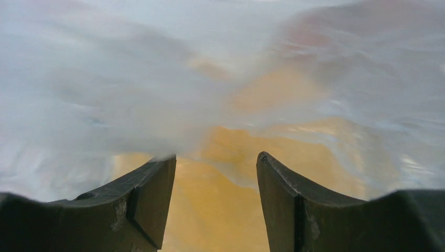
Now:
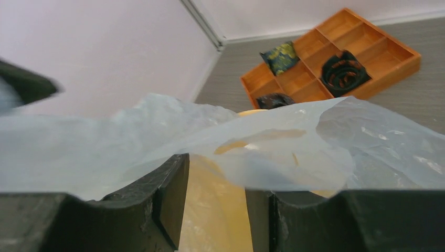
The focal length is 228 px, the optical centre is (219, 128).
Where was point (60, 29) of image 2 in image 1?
out of view
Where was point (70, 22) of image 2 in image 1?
out of view
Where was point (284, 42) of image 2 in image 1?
out of view
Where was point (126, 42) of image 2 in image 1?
out of view
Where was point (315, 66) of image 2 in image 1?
out of view
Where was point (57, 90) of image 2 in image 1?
moved
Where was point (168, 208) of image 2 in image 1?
on the gripper
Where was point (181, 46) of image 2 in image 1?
out of view
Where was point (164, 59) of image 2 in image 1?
out of view
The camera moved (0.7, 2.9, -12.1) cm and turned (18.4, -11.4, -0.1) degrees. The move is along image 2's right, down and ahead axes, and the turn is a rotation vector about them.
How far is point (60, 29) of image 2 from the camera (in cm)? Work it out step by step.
In image 1: out of view, so can't triangulate
Depth by eye ~ 60.4 cm
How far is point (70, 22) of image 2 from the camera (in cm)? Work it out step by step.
In image 1: out of view, so can't triangulate
Depth by eye ~ 61.7 cm
